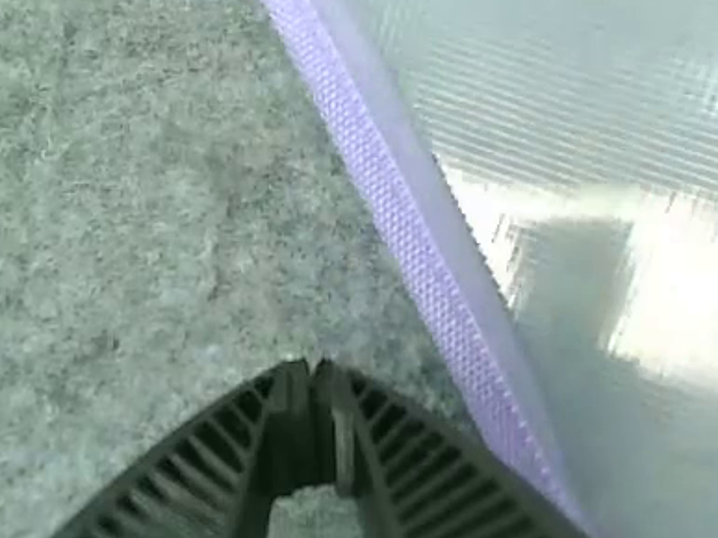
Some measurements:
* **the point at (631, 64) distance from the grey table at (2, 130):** 13 cm
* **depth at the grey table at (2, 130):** 17 cm
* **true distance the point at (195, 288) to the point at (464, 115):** 6 cm
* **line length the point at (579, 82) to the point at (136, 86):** 9 cm
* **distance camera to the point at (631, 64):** 17 cm
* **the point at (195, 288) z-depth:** 16 cm
